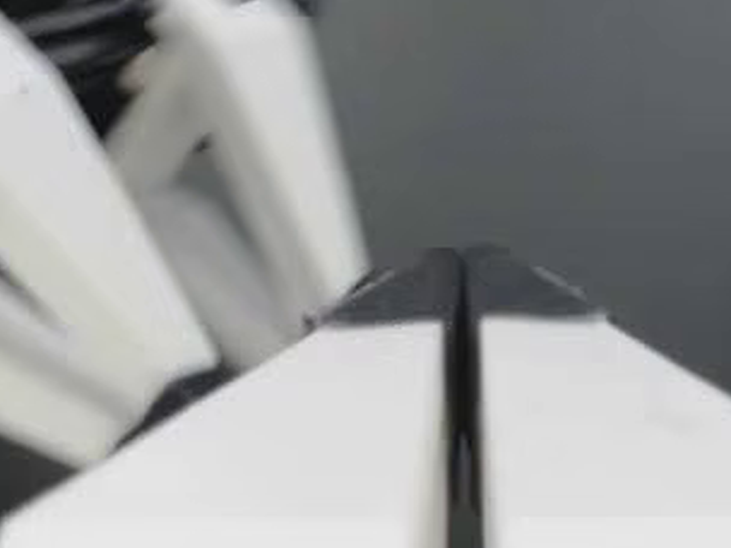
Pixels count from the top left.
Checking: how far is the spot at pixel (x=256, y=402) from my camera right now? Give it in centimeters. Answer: 8.6 centimeters
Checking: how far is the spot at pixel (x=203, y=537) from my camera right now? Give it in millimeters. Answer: 68 millimeters
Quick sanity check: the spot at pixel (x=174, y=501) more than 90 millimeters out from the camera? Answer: no
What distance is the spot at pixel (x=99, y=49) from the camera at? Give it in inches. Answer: 9.4 inches
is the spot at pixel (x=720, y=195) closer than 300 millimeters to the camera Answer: no
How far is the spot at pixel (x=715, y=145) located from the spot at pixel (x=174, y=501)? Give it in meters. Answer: 0.416 meters
